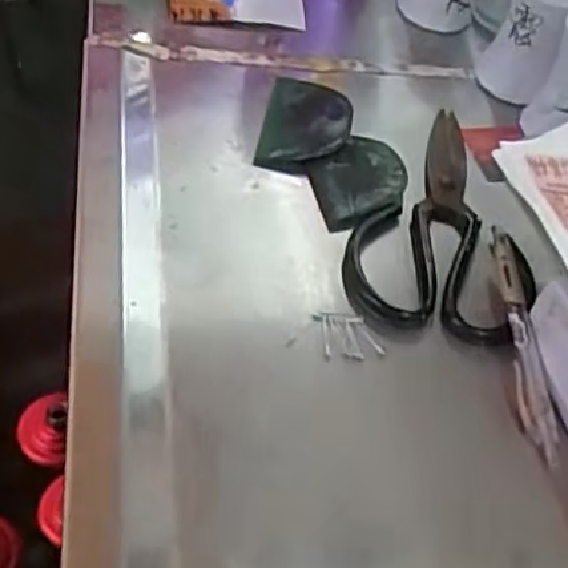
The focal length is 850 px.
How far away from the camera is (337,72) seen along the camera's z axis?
58.5 cm

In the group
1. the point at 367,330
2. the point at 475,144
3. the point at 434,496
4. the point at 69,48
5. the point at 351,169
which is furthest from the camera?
the point at 69,48

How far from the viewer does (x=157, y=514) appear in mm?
356

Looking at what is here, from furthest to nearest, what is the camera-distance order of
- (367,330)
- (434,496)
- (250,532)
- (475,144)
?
(475,144)
(367,330)
(434,496)
(250,532)

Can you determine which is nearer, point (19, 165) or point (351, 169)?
point (351, 169)

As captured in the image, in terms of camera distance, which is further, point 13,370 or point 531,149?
point 13,370

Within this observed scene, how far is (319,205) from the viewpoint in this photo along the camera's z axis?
0.493 metres

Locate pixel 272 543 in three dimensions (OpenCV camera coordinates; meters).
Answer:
(-0.005, 0.107, 0.358)

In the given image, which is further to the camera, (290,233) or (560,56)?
(560,56)

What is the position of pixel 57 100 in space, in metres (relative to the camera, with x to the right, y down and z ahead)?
(-0.402, -0.327, 1.525)

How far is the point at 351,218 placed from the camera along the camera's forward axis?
1.612ft

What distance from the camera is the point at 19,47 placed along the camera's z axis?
5.019 ft

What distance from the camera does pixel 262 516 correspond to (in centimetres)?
36.7

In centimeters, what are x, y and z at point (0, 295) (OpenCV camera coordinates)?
(-36.6, 1.5, 112.2)

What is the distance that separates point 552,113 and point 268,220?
212mm

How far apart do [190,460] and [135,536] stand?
0.044 meters

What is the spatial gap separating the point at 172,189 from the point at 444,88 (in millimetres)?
237

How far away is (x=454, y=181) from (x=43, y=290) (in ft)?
2.397

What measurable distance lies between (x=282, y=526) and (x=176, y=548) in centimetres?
4.6

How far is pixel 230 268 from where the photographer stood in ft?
1.496

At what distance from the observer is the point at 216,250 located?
18.27 inches

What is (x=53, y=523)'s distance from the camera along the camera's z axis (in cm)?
80.5

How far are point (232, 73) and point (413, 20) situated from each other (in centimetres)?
17.0
